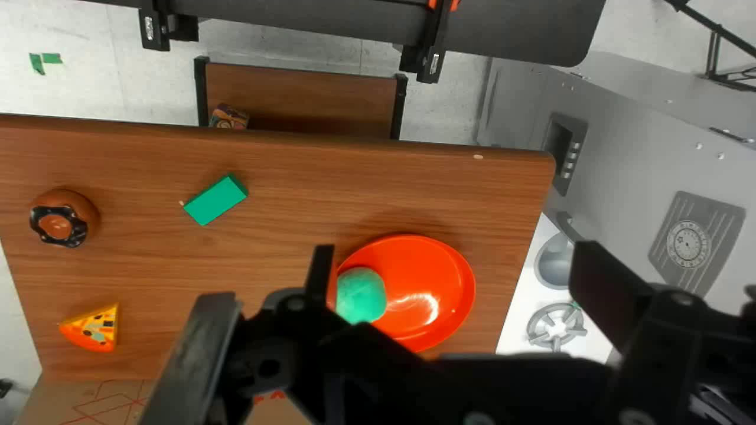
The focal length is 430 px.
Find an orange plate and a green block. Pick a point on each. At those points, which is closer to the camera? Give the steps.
Orange plate: pixel (446, 277), depth ≈ 53.3 cm
Green block: pixel (215, 199), depth ≈ 44.1 cm
Comparison: 44.1 < 53.3
Closer to the camera: green block
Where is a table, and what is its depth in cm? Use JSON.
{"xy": [319, 189], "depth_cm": 46.4}
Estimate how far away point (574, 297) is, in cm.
16.1
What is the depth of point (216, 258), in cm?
49.3
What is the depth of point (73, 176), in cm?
43.0
